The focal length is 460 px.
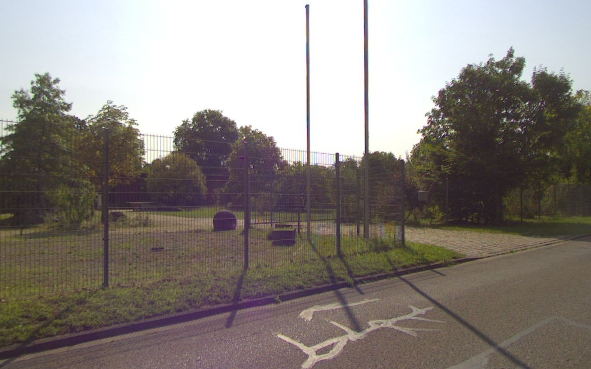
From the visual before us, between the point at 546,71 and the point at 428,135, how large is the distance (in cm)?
617

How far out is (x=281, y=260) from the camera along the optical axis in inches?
331

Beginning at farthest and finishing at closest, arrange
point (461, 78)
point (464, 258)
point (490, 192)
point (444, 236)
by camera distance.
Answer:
point (461, 78)
point (490, 192)
point (444, 236)
point (464, 258)

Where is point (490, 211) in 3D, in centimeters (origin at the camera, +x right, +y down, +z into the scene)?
(882, 121, 2240)

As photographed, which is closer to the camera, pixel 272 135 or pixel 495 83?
pixel 495 83

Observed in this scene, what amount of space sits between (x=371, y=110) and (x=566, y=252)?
590cm

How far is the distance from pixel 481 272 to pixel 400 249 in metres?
1.80

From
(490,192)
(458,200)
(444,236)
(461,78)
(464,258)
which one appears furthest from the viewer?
(461,78)

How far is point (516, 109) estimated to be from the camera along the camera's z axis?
28.4 metres

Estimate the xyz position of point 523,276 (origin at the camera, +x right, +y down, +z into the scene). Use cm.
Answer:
(390, 154, 852)

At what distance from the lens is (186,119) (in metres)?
76.8

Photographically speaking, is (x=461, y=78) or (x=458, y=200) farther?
(x=461, y=78)

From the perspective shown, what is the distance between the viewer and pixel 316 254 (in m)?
9.16

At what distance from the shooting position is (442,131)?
25.8 m

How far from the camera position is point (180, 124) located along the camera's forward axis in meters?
76.7

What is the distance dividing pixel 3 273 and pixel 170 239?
6.38 metres

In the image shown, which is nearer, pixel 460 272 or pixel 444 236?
pixel 460 272

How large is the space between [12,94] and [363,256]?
27.2m

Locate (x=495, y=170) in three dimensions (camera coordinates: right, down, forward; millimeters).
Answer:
(8810, -582, 21876)

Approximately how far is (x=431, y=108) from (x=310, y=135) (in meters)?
15.7

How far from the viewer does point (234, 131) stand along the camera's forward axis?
75.8m

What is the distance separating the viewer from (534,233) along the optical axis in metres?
16.9

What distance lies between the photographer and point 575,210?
98.3 ft
